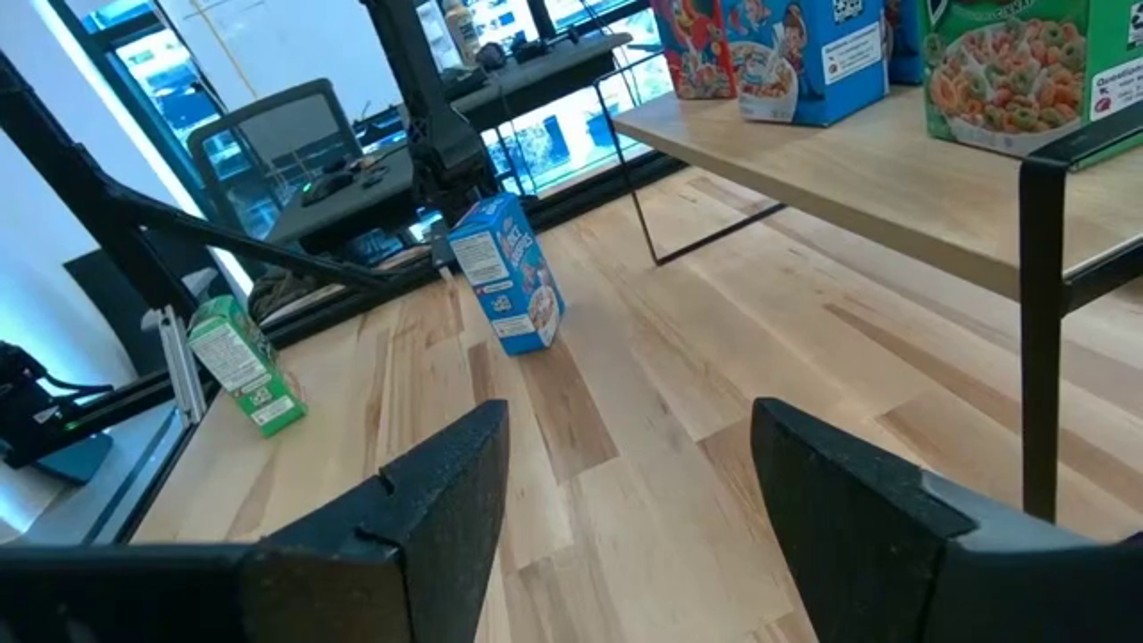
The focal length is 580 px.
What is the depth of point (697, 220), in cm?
62.7
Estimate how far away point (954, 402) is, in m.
0.310
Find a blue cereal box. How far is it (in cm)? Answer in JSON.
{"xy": [493, 243], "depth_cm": 46.0}
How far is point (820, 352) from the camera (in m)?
0.381
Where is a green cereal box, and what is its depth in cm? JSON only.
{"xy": [233, 347], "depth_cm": 51.4}
